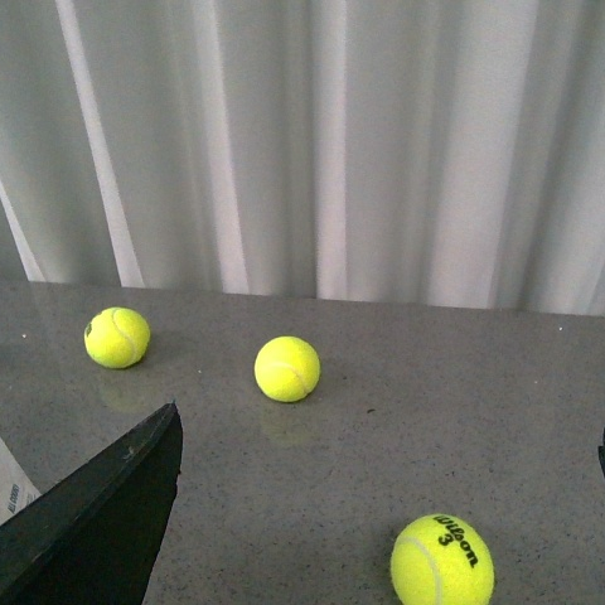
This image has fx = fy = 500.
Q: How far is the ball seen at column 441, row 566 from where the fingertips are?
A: The distance separating the ball seen at column 441, row 566 from the fingertips is 10.1 inches.
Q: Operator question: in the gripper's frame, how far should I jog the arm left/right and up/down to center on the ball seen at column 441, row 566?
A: The in-plane displacement from the gripper axis to the ball seen at column 441, row 566 amounts to 2.1 inches to the right and 8.8 inches down.
